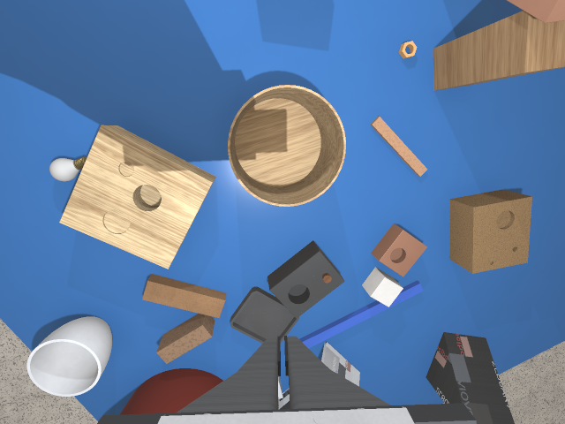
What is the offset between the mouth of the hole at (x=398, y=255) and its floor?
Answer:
about 12 mm
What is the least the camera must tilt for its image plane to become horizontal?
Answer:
about 16°
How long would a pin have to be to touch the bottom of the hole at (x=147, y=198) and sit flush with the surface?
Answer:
about 31 mm
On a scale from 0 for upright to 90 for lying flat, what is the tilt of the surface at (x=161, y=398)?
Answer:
about 9°
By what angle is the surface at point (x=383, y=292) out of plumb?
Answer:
about 90°
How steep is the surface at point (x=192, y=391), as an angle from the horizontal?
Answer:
about 81°
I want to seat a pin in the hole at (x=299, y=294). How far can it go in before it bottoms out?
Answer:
about 24 mm
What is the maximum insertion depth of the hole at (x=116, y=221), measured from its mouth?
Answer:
about 3 mm
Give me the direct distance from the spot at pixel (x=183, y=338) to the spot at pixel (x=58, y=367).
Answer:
about 185 mm
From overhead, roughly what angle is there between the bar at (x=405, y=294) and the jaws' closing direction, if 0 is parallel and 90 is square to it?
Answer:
about 25°
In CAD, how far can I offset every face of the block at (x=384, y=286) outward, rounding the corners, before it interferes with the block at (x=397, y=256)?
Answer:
about 14 mm
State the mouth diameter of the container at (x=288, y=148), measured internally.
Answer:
about 130 mm
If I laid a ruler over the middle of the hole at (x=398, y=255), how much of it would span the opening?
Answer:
about 26 mm
